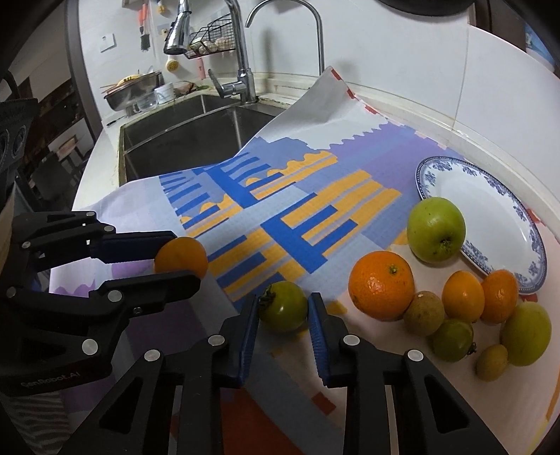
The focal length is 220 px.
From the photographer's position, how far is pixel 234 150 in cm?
61.4

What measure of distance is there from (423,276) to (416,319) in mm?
50

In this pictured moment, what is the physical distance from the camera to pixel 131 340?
115 mm

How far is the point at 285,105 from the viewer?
46.3cm

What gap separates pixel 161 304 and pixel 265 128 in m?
0.334

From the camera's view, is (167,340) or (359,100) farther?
(359,100)

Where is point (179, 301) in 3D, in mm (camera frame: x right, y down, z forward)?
(-73, 52, 137)

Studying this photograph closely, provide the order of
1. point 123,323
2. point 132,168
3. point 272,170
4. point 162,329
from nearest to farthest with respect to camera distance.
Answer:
point 123,323 → point 162,329 → point 272,170 → point 132,168

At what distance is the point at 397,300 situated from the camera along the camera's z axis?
0.331ft

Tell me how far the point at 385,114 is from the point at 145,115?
0.858 metres

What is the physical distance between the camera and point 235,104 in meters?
0.537

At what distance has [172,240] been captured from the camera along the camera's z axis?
11.8cm

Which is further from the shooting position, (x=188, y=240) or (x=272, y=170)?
(x=272, y=170)

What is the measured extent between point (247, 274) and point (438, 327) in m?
0.133

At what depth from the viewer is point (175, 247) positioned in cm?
11.4

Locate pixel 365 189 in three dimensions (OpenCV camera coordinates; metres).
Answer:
(0.087, -0.039, 0.207)

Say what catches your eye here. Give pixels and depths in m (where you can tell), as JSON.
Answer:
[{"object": "sink", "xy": [181, 139], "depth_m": 0.499}, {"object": "plate", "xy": [499, 217]}]

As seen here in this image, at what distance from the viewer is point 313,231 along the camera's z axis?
174mm
